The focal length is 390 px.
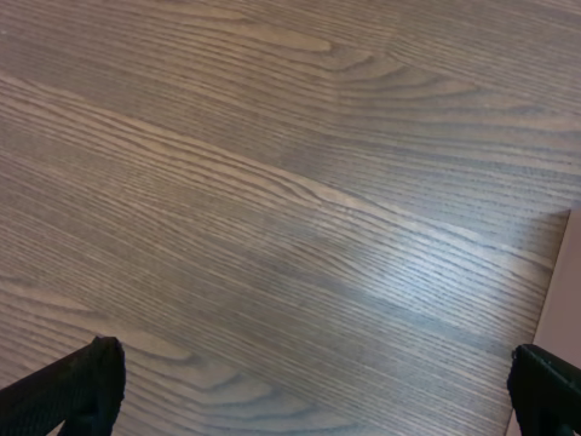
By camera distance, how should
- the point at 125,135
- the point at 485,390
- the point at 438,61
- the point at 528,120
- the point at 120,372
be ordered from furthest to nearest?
the point at 125,135 → the point at 438,61 → the point at 528,120 → the point at 485,390 → the point at 120,372

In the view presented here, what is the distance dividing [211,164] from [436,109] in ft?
0.638

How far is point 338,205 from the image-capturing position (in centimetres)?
31.7

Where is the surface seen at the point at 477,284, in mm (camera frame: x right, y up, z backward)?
(143, -51, -290)

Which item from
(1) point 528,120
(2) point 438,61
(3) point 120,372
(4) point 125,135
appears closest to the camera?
(3) point 120,372

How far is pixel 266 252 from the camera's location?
318 millimetres

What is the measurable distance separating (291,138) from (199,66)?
110 mm

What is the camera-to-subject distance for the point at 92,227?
1.130 ft

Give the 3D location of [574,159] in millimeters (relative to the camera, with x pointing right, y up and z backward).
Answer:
(227, 47, -296)

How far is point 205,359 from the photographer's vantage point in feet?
1.017

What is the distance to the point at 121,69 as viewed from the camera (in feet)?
1.213

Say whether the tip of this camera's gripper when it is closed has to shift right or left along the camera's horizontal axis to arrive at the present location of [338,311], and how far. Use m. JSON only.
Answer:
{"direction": "right", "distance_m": 0.031}

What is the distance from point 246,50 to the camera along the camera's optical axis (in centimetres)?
35.5

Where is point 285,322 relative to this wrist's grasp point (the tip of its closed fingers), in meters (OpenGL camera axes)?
(-0.010, -0.047, -0.211)

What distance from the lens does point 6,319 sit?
1.119 feet

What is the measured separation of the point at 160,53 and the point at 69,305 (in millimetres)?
232

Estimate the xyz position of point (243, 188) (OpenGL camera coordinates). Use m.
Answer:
(-0.038, 0.025, -0.331)

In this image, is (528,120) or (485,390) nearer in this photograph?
(485,390)

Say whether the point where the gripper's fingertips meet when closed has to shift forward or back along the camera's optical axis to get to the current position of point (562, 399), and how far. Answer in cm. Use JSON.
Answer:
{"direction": "back", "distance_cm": 2.3}

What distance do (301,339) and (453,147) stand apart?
0.196 metres

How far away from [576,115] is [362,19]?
19.8cm

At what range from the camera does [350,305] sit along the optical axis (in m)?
0.301

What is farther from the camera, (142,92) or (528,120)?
(142,92)

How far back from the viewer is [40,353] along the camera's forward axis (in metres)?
0.331

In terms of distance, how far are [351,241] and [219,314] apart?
0.390 feet

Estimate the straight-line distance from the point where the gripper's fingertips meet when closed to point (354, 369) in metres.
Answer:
0.217

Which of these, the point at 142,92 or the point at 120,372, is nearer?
the point at 120,372
